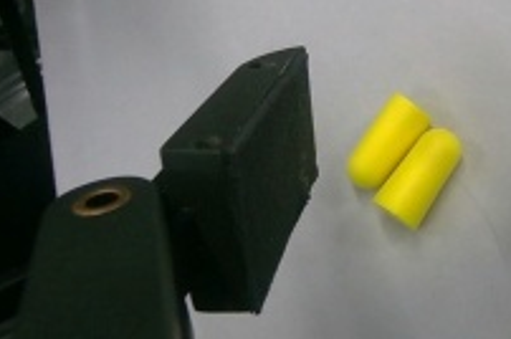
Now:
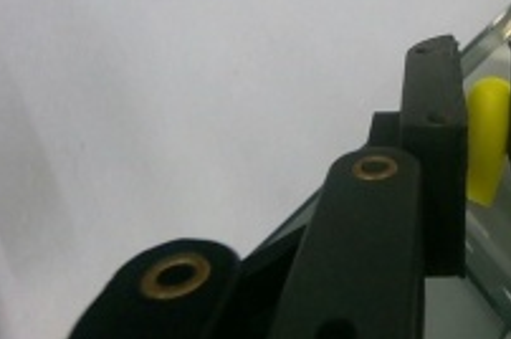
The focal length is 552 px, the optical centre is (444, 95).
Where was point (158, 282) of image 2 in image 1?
on the gripper
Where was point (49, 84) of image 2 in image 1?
out of view
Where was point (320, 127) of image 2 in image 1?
out of view
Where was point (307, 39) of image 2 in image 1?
out of view
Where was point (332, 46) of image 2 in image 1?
out of view
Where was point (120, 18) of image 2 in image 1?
out of view
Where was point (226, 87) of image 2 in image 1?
out of view
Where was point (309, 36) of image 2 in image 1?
out of view
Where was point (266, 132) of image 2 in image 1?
out of view
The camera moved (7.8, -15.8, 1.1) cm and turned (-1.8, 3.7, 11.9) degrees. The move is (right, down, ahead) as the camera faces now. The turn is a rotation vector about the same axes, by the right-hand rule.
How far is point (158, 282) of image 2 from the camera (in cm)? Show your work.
Match in image 1: it moves with the camera, so can't triangulate
Depth ≈ 5.6 cm
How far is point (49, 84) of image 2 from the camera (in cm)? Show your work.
Match in image 1: out of view, so can't triangulate
Depth ≈ 21.7 cm
